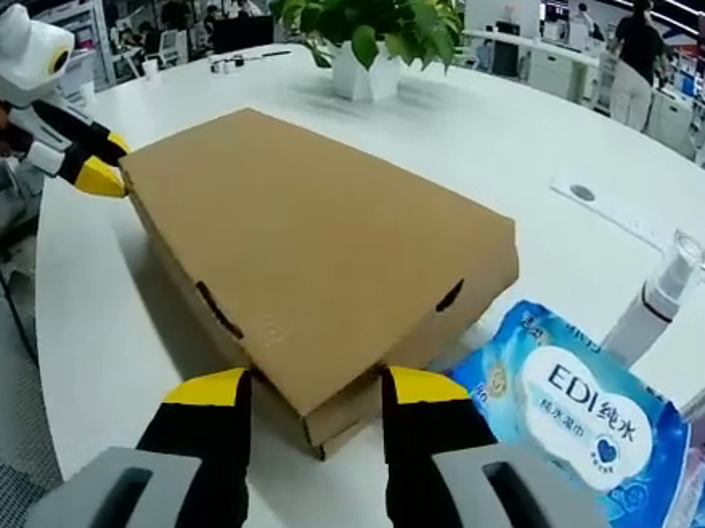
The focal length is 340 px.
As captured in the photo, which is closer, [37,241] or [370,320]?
[370,320]

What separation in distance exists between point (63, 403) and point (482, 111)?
29.92 inches

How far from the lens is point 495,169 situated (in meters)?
0.414

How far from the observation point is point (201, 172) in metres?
0.200

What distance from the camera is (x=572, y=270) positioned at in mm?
277

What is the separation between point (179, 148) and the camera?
0.231 m

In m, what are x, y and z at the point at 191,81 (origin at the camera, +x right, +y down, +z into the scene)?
(-0.517, -0.592, 0.896)

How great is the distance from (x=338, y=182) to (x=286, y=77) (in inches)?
31.30

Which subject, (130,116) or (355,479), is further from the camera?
(130,116)

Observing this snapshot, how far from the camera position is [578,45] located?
10.912 ft

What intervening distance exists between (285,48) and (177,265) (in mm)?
1499

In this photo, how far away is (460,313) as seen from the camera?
5.77 inches

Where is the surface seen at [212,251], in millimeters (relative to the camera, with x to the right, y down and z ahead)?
(-64, -5, 146)

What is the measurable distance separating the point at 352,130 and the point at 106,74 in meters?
1.989

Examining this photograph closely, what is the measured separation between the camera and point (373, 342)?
0.114 m

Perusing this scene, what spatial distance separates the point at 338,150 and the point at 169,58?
548.3cm

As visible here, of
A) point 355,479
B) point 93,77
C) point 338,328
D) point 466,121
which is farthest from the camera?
point 93,77

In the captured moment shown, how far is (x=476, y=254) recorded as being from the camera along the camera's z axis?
0.148 m

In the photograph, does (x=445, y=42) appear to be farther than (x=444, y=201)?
Yes

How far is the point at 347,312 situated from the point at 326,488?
0.113 metres

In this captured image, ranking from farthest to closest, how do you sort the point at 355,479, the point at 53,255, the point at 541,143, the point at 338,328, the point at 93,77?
the point at 93,77, the point at 541,143, the point at 53,255, the point at 355,479, the point at 338,328

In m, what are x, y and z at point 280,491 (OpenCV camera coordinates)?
(-0.035, 0.128, 0.154)

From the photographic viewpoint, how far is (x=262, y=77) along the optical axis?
827 millimetres
